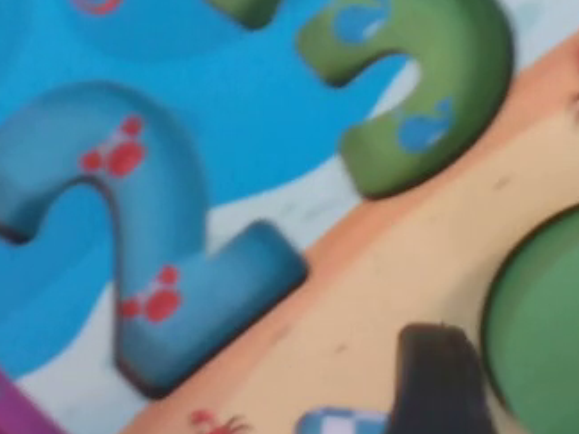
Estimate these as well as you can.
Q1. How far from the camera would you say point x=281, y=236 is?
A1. 0.132 meters

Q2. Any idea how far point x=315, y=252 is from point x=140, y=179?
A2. 0.023 meters

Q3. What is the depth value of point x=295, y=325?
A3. 0.135 meters

